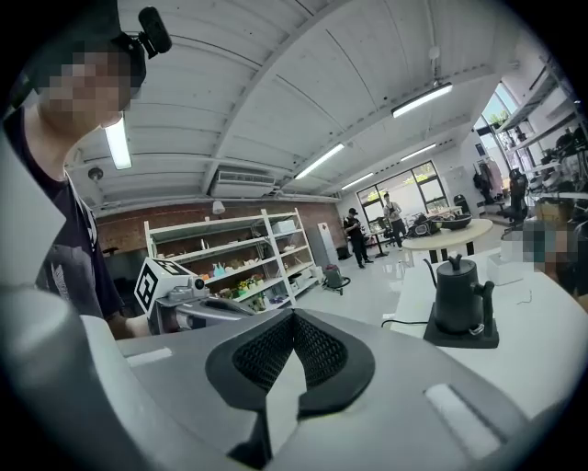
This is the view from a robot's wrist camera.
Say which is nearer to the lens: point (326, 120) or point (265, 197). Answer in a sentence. When point (326, 120) and point (265, 197) are compared by distance to the camera, the closer is point (326, 120).
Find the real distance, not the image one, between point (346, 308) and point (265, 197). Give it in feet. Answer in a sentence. The distance from point (346, 308) to point (265, 197) is 9.8 feet.
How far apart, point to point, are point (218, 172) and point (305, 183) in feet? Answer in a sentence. From point (218, 172) to point (305, 183) it is 8.6 feet.
